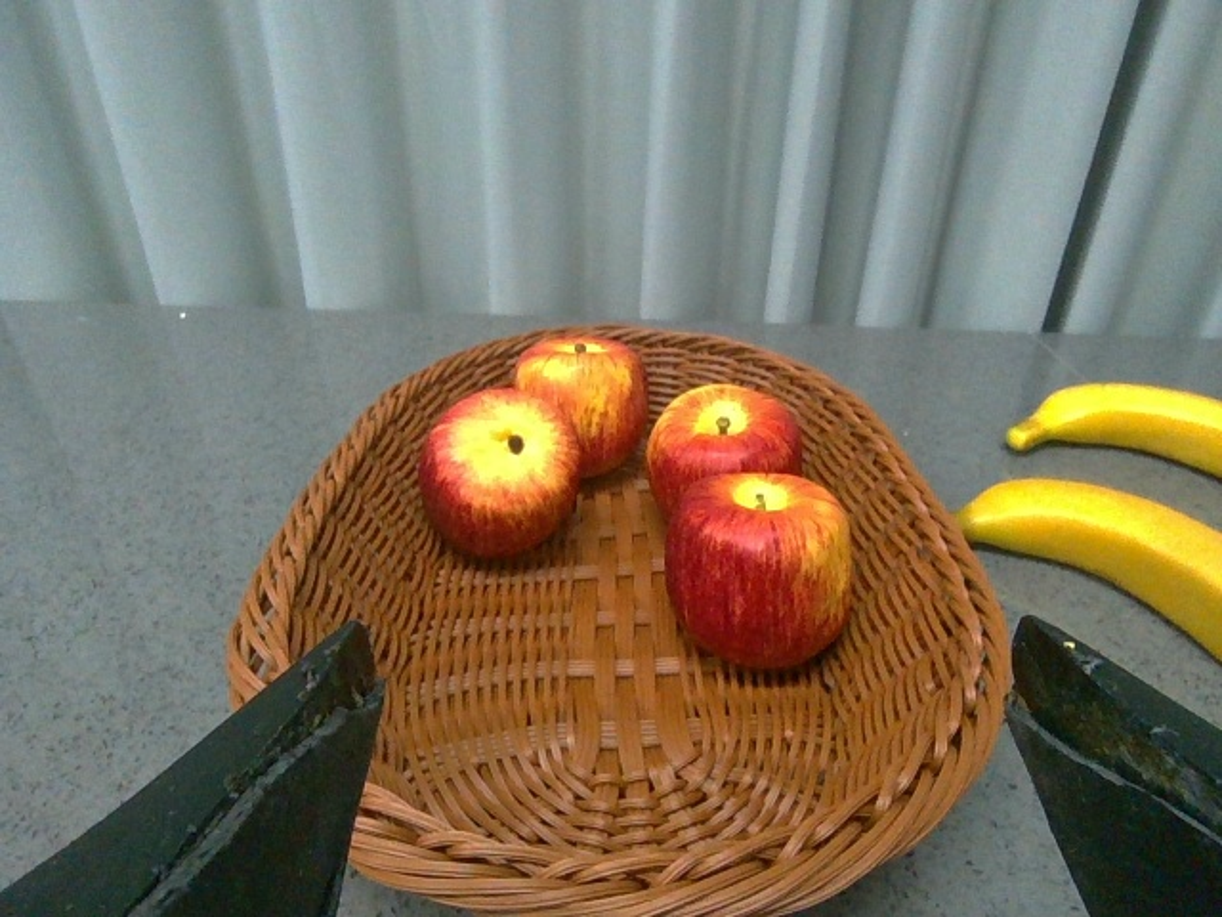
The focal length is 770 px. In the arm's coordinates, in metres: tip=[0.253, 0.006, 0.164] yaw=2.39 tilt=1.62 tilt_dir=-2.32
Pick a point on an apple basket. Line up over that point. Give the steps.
Apple basket: pixel (287, 614)
Spot straight below the gripper: below the picture
Error right in the picture ~ -0.103 m
Error up in the picture ~ 0.102 m
Picture right, in the arm's axes = (cos(yaw), sin(yaw)) = (cos(2.39), sin(2.39)) = (-0.731, 0.683)
Picture up, in the arm's axes = (-sin(yaw), cos(yaw)) = (-0.683, -0.731)
Move = error right * picture right + error up * picture up = -0.103 * (-0.731, 0.683) + 0.102 * (-0.683, -0.731) = (0.006, -0.145) m
Goal = tip + move = (0.253, 0.006) + (0.006, -0.145) = (0.259, -0.139) m
Length of the move = sqrt(0.006**2 + (-0.145)**2) = 0.145 m
Lined up to begin with (within 0.02 m)? 0.145 >= 0.02, so no
